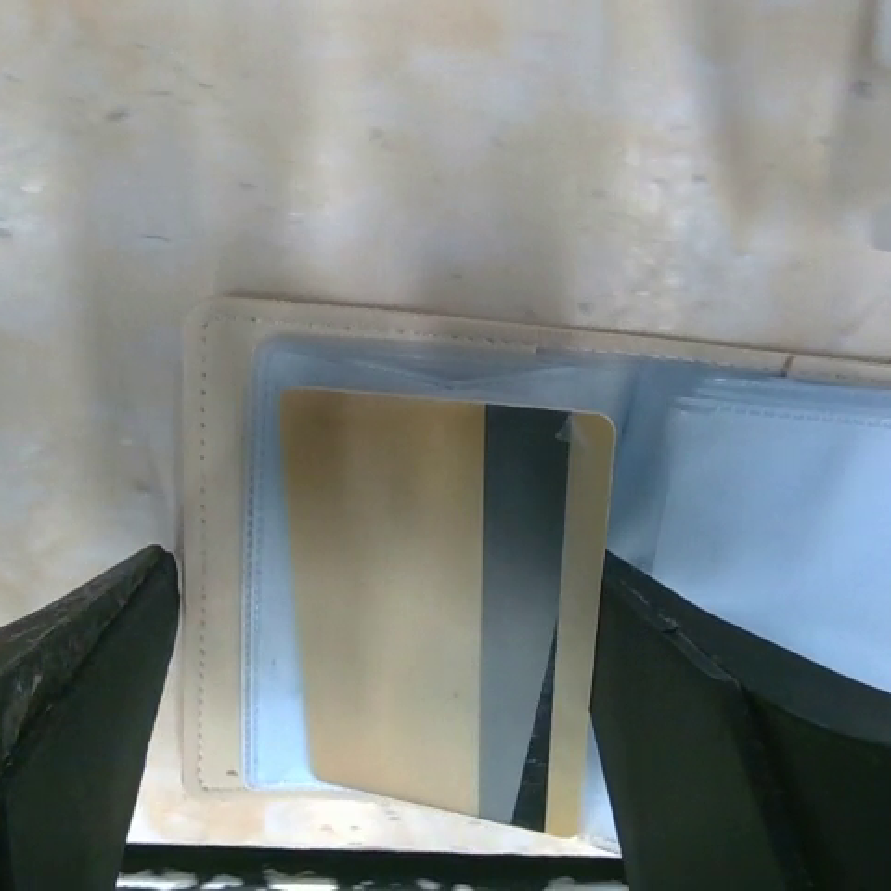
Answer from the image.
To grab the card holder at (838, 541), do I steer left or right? I'd say right.
